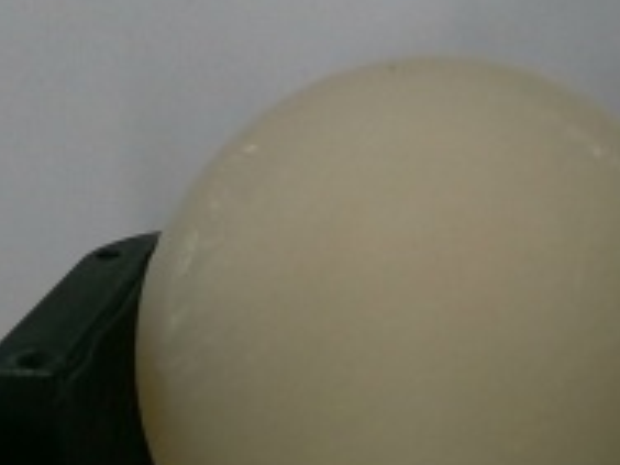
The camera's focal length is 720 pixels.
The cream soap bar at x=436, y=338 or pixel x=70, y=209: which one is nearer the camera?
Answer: cream soap bar at x=436, y=338
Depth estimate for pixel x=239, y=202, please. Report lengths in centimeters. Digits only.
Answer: 7.3
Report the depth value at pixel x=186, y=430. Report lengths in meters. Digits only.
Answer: 0.073
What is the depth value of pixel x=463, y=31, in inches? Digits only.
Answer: 4.3
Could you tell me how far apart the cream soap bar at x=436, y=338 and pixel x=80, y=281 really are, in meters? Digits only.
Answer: 0.041
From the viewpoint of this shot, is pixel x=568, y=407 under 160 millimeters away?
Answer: yes
